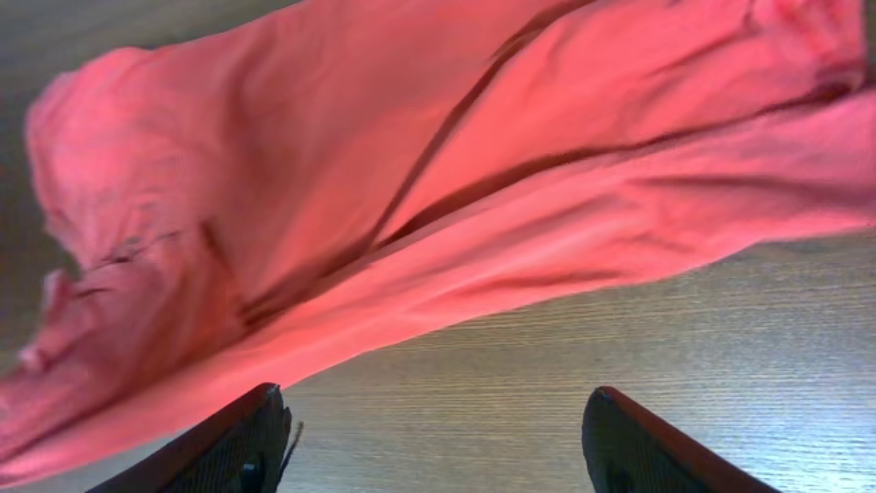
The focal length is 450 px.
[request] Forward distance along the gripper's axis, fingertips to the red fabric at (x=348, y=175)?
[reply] Approximately 26.0cm.
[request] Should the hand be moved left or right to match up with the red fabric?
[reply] From what I can see, left.
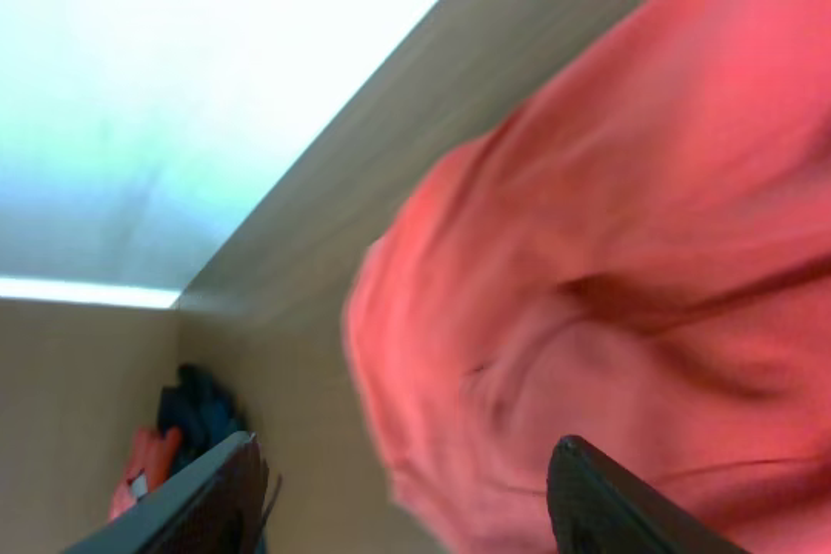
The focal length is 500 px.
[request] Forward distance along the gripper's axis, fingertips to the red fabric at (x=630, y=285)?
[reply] Approximately 10.3cm.
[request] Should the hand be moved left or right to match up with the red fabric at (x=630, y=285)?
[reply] From what I can see, right.
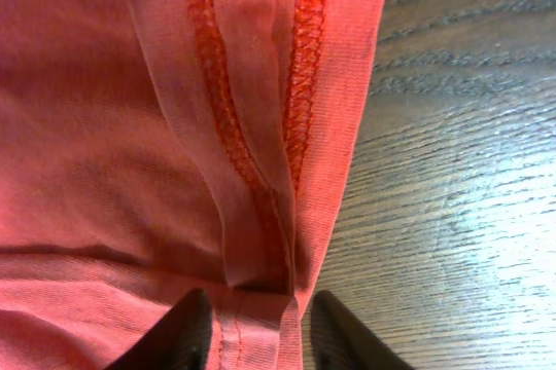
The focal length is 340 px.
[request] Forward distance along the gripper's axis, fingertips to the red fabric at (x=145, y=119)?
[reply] Approximately 2.1cm.
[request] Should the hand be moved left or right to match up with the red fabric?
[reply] From what I can see, left.
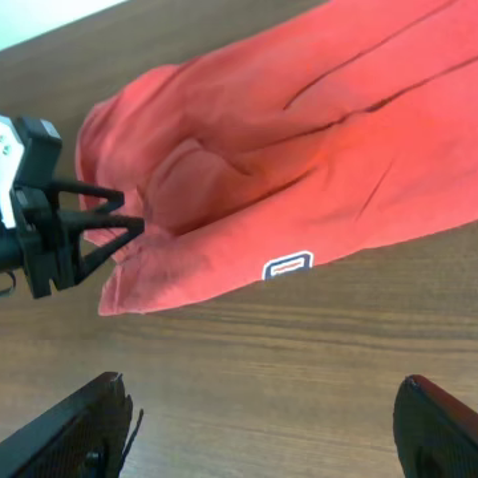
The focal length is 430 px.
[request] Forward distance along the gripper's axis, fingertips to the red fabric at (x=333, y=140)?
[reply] Approximately 30.7cm.
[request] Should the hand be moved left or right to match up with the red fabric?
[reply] From what I can see, right.
